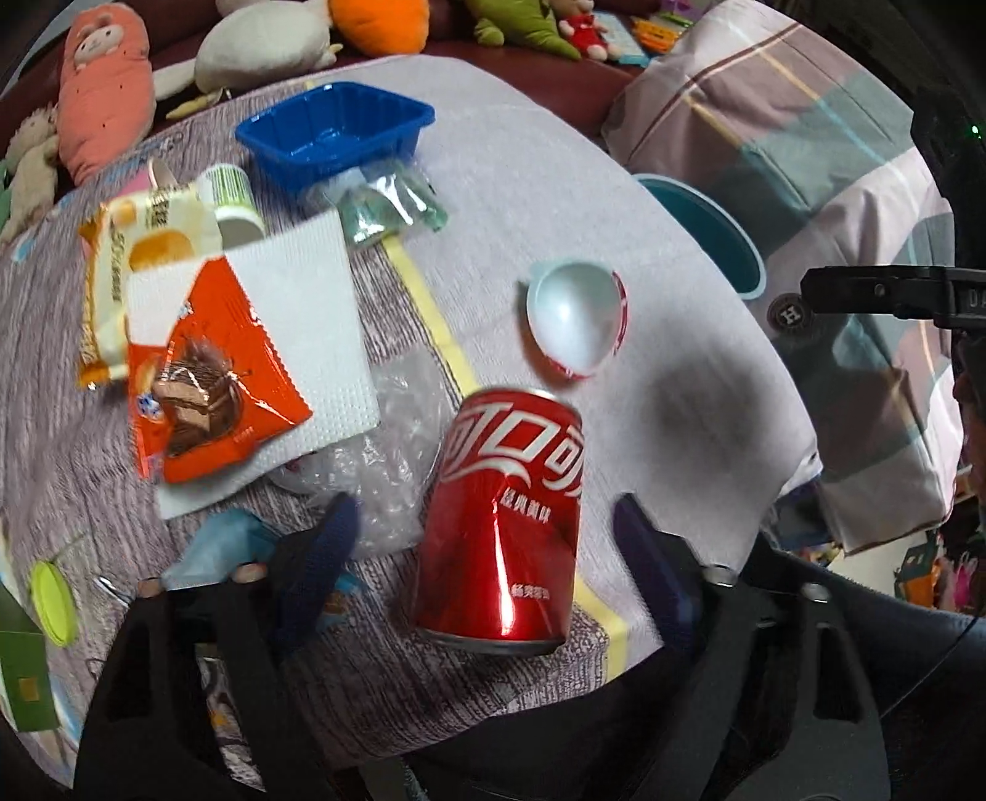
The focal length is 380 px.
<question>Where would you grab the blue plastic tray seen at (336, 139), its right or left side, to pull it out toward the nearest side edge of the image?</question>
<answer>Left.</answer>
<question>Suppose the image is mirrored across its vertical midline. Is the white paper napkin seen at (309, 321) then right or left of centre?</question>
<answer>Right.</answer>
<question>Would moving the crumpled foil wrapper seen at (389, 210) a bit to the left, as the camera sees it, bring it sideways closer to the orange snack wrapper seen at (210, 376)?</question>
<answer>Yes.</answer>
<question>If the orange snack wrapper seen at (210, 376) were slid sideways to the farther side edge of the photo, which edge would it reach, right or left?</question>
<answer>Right.</answer>
